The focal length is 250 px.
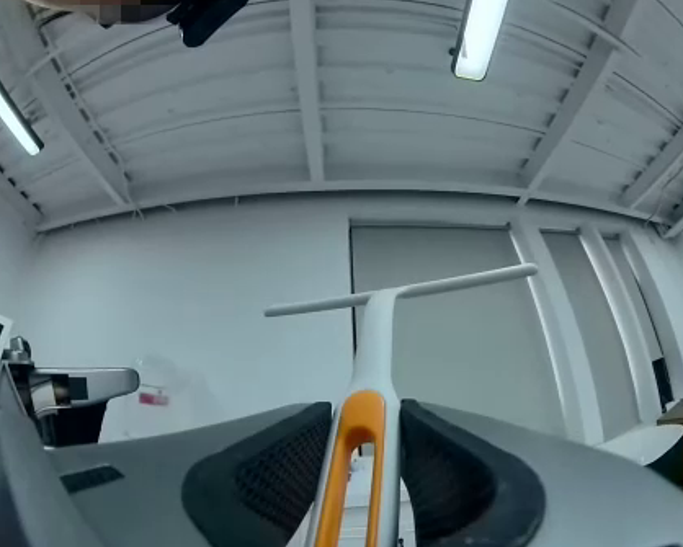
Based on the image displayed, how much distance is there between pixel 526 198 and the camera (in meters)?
1.86

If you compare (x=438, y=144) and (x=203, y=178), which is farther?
(x=203, y=178)

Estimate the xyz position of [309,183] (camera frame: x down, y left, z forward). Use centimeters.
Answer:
(-69.0, 25.1, 184.3)

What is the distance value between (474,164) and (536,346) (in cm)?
157.5

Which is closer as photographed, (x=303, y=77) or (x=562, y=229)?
(x=303, y=77)

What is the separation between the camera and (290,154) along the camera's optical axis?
5.921 ft

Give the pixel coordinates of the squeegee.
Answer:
(379, 337)

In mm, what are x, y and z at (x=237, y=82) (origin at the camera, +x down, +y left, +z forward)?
(-1211, 682, 1309)

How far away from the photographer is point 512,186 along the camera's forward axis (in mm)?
1800

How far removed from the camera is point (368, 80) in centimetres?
132.7

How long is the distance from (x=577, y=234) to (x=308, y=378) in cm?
303.3

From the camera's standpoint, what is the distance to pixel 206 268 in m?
1.72

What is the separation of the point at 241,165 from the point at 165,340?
4.643 feet

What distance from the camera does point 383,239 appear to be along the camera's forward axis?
1.97m

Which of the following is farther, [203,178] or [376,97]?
[203,178]

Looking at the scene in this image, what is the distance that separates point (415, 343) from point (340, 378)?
1.835 ft

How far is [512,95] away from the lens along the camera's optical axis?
1.27 metres

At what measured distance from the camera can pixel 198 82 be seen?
4.173ft
